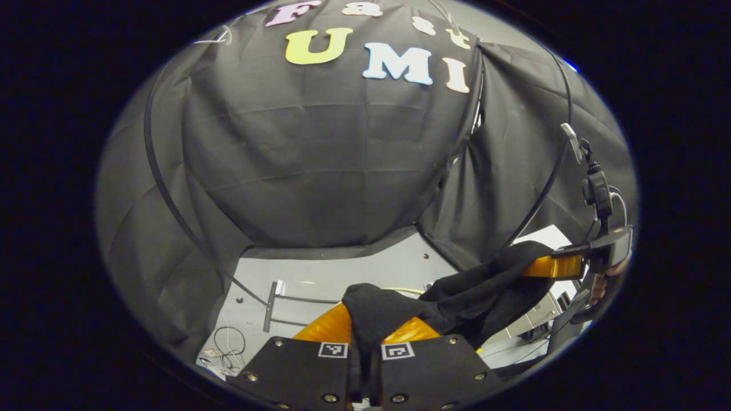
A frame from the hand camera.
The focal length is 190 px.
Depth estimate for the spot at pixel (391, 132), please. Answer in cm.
73.6 centimeters or so.
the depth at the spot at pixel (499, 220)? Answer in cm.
Its depth is about 77.5 centimeters.
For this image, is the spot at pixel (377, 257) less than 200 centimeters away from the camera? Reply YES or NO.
YES.
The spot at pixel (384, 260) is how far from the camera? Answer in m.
Roughly 1.049 meters from the viewpoint.
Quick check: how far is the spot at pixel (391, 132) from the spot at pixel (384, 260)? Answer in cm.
roughly 79.7 centimeters
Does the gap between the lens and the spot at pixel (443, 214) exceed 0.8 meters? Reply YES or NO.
YES.
